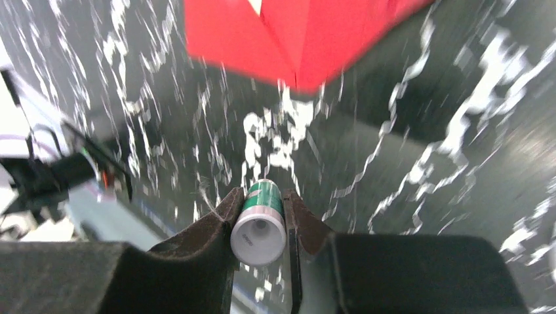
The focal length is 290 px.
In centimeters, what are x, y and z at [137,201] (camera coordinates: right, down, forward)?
(-24.5, 7.3, 49.2)

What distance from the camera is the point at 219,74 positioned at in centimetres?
24.3

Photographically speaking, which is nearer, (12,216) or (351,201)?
(351,201)

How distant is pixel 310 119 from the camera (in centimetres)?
21.1

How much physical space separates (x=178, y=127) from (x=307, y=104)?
6.73 inches

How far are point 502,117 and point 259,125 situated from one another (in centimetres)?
16.5

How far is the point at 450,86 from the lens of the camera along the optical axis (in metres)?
0.15

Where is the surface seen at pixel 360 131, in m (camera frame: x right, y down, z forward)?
(0.055, -0.019, 0.192)

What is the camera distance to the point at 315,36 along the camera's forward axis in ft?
0.59

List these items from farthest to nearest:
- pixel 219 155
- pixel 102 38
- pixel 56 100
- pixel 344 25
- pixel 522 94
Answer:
pixel 56 100 > pixel 102 38 > pixel 219 155 > pixel 344 25 > pixel 522 94

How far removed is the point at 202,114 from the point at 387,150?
0.583ft

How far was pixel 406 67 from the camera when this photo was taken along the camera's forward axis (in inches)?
6.25

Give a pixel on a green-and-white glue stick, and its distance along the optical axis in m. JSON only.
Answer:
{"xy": [259, 229], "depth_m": 0.114}

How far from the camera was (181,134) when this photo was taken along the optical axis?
31.7 cm

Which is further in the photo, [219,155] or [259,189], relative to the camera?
[219,155]

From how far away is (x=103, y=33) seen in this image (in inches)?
12.43

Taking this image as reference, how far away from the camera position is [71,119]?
0.50m

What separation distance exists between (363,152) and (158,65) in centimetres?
21.9
